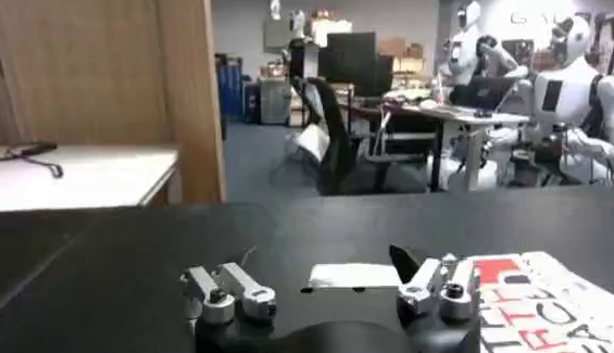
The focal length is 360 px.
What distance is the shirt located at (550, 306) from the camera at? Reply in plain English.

The camera is 0.36 meters from the shirt located at (550, 306).

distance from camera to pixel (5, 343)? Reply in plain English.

It's roughly 0.34 meters from the lens.

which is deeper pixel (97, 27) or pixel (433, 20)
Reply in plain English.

The farther one is pixel (433, 20).

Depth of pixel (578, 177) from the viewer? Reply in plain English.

Somewhere near 1.91 meters.

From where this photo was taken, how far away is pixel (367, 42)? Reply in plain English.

Roughly 2.41 meters from the viewpoint.

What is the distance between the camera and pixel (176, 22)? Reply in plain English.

Roughly 1.15 meters.

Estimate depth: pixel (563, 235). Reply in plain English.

The depth is 0.52 meters.

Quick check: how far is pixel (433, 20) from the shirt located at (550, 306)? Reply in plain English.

They're about 6.51 meters apart.

